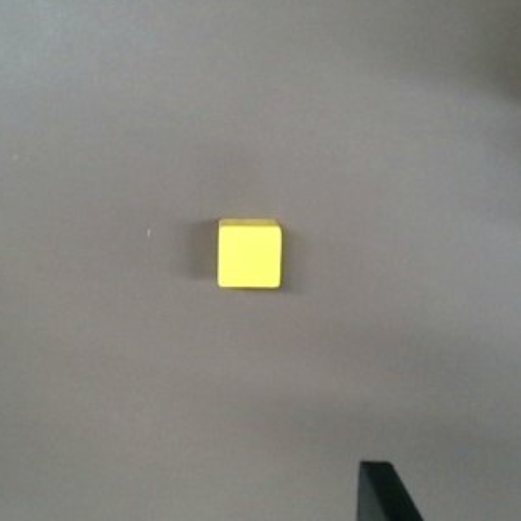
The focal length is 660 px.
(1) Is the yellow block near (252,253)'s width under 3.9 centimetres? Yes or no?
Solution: no
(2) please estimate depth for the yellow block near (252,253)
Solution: Roughly 519 millimetres.
